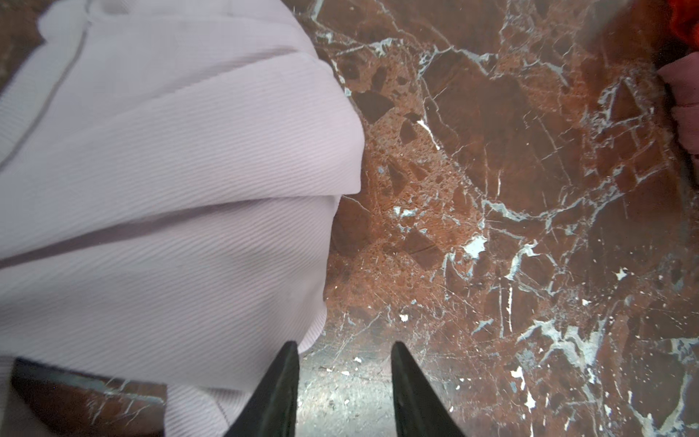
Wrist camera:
Q1. Where is the cloth seen at (183,137) vertically relative to where my hand is pointing, in the wrist camera image? [millimeters]
A1. up 73 millimeters

Q2. how far left-right is the cloth seen at (183,137) relative to the hand
[millimeters]
A2. left 56 millimeters

Q3. What's the remaining forward stroke to the cloth seen at (183,137)? [millimeters]
A3. 26 millimeters

